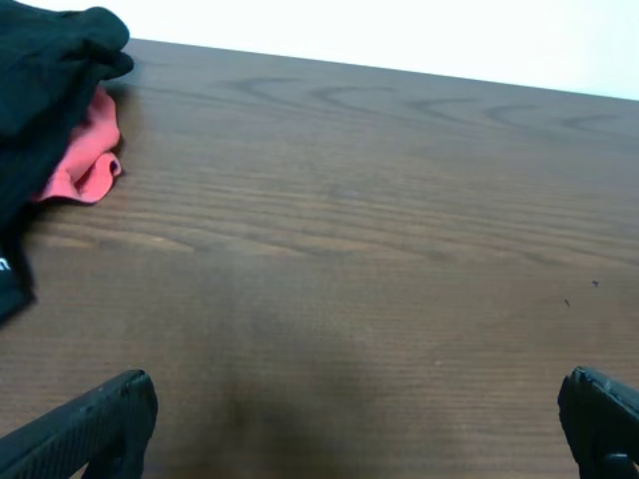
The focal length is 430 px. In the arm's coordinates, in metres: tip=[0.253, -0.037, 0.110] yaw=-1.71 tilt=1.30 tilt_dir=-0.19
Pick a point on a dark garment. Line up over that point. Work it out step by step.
Dark garment: at (24, 57)
Spot straight below the gripper: below the picture
Gap right in the picture ≈ -0.202 m
Gap up in the picture ≈ 0.220 m
Picture right, in the arm's axes = (cos(yaw), sin(yaw)) = (cos(-1.71), sin(-1.71)) = (-0.139, -0.990)
Picture up, in the arm's axes = (-sin(yaw), cos(yaw)) = (0.990, -0.139)
Move = gap right × picture right + gap up × picture up = -0.202 × (-0.139, -0.990) + 0.220 × (0.990, -0.139) = (0.246, 0.169) m
Goal = tip + move = (0.253, -0.037) + (0.246, 0.169) = (0.499, 0.132) m
Distance to move = √(0.246² + 0.169²) = 0.298 m
Lined up to begin with (within 0.02 m)? 0.298 ≥ 0.02, so no
